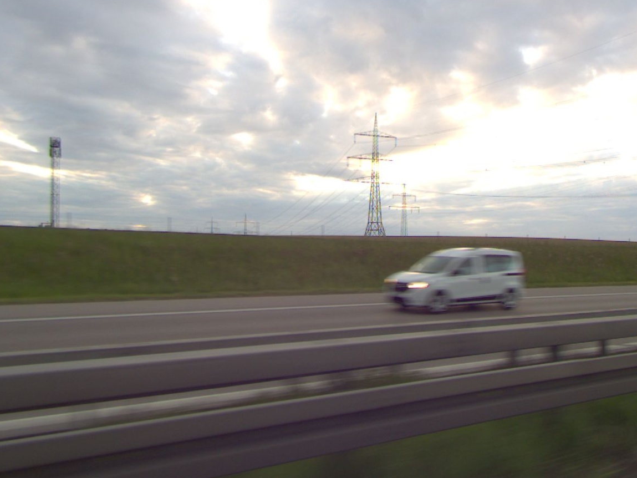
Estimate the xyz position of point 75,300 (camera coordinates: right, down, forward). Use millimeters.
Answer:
(-7109, 1746, 16223)

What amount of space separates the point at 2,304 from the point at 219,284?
750 centimetres

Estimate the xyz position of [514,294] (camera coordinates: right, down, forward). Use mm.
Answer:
(5958, 1632, 16290)

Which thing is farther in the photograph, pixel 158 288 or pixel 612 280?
pixel 612 280

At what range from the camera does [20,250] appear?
72.7ft

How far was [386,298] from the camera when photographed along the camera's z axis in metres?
18.9

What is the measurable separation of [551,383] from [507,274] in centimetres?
1298

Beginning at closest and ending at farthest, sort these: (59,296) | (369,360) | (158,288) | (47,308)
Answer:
(369,360) < (47,308) < (59,296) < (158,288)

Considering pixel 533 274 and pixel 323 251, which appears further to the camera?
pixel 323 251

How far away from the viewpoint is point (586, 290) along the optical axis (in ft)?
77.6

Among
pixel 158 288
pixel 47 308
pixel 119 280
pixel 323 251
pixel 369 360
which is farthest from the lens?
pixel 323 251

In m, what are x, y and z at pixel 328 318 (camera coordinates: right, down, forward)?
(0.26, 1.90, 13.55)

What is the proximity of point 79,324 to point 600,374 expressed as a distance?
35.1ft

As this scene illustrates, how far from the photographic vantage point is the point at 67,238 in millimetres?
25700

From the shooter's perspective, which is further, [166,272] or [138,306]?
[166,272]

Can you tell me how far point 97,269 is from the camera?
21129mm

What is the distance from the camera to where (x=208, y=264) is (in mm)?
24321

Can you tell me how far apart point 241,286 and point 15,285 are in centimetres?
740

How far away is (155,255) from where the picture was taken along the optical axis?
23900 mm

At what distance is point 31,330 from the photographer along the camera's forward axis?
35.7ft

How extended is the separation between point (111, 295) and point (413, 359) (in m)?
15.5

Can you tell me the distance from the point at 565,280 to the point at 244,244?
15961 millimetres

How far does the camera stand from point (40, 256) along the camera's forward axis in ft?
71.0
